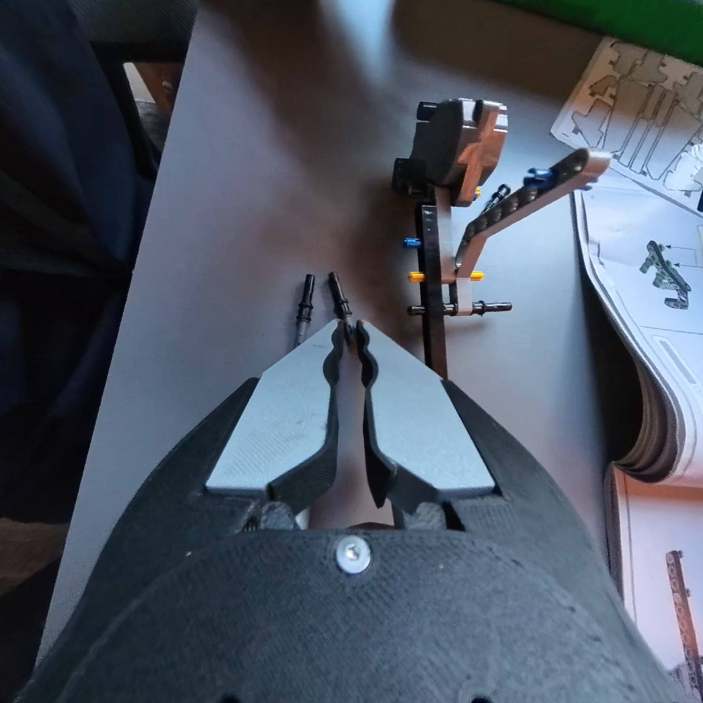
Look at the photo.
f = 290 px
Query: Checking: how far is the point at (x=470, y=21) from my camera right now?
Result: It's 198 mm away.
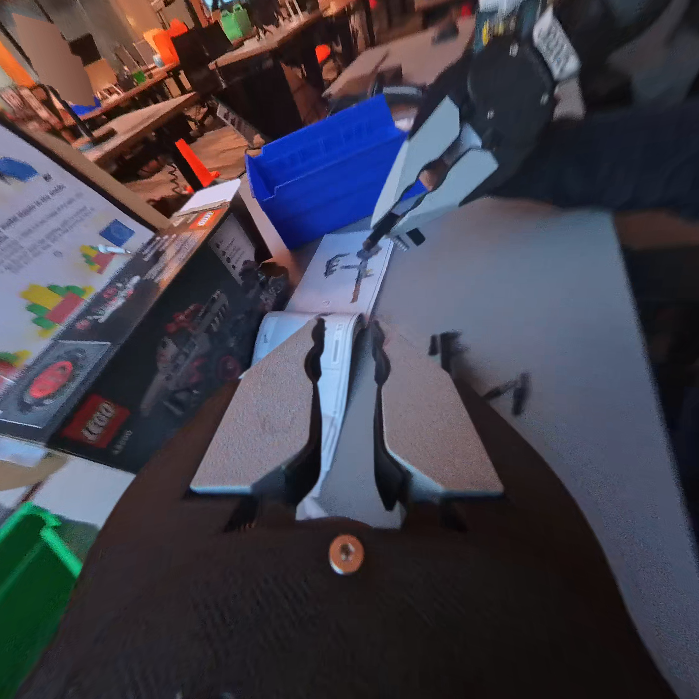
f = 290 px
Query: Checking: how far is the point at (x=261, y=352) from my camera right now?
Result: It's 349 mm away.
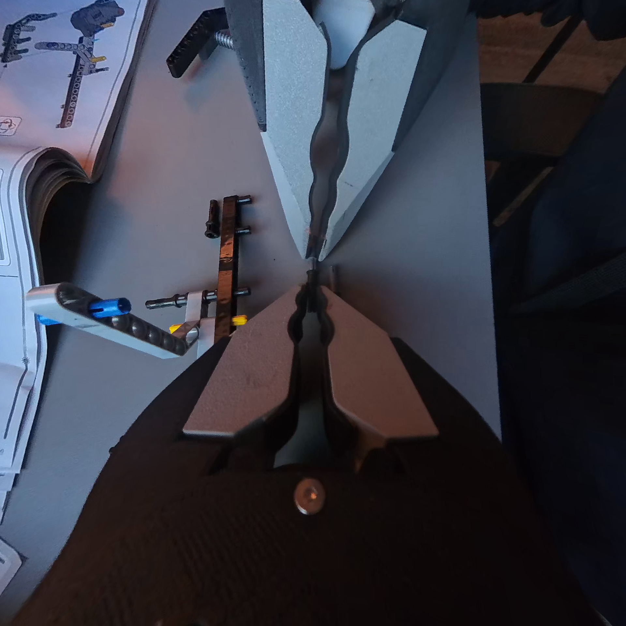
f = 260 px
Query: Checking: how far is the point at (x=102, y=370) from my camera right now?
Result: It's 141 mm away.
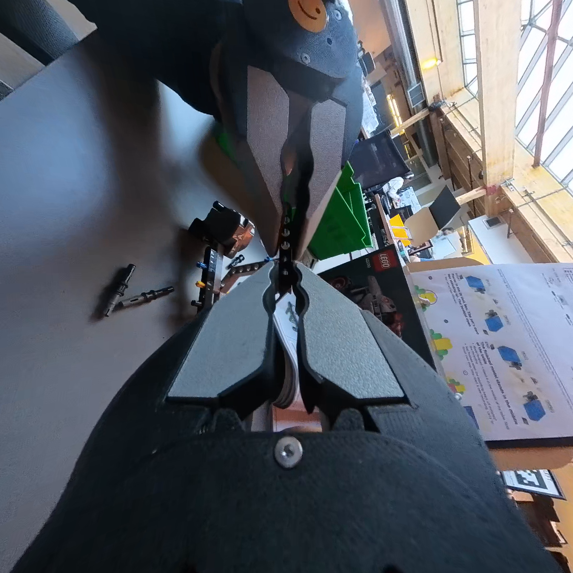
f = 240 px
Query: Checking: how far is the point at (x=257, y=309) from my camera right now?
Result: It's 95 mm away.
